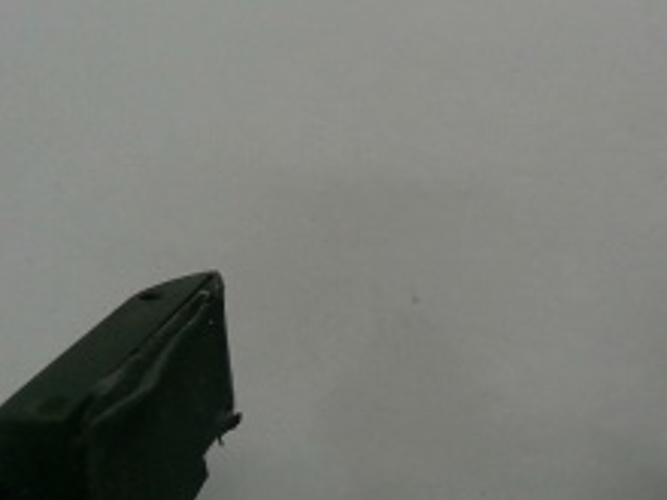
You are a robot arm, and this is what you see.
**Question:** What is the distance between the camera and the surface at (328,395)?
**Answer:** 13.4 centimetres or so.

**Question:** Estimate how far from the lens the surface at (95,443) is.
**Answer:** Roughly 6.6 centimetres.

**Question:** is the surface at (519,28) further away than 40 centimetres from cam
Answer yes or no.
**Answer:** No

